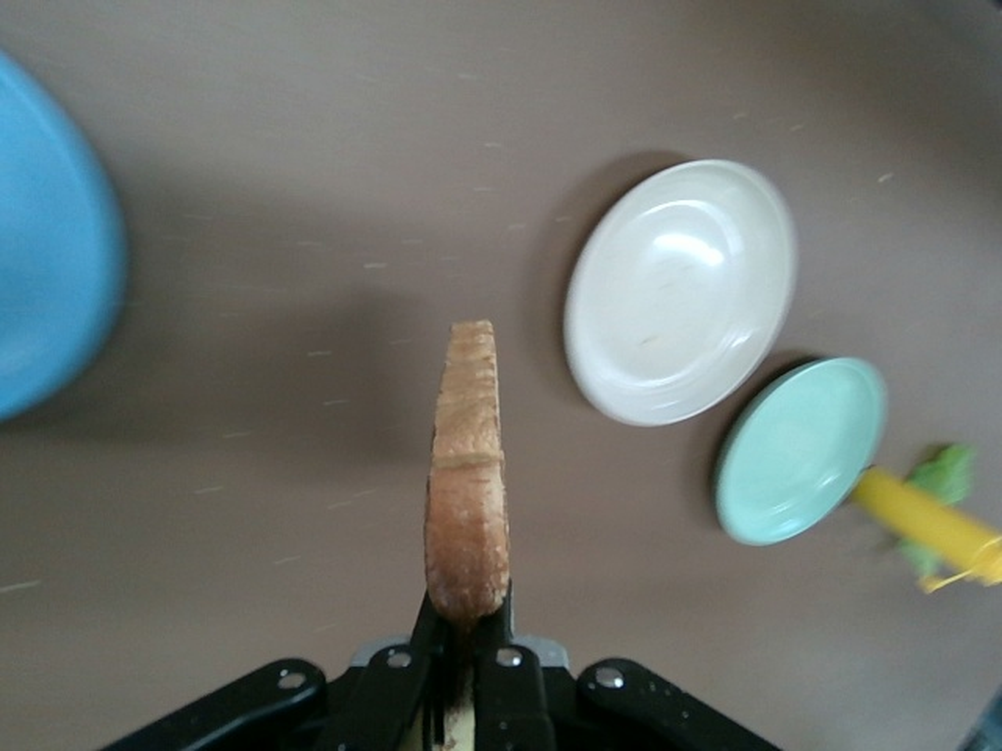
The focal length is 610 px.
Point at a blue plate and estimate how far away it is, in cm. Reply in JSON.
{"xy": [799, 449], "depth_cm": 60.8}
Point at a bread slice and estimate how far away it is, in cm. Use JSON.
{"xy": [467, 574], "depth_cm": 13.0}
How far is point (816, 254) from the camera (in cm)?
51.9
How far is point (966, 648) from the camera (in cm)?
104.5
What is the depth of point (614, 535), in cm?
55.5
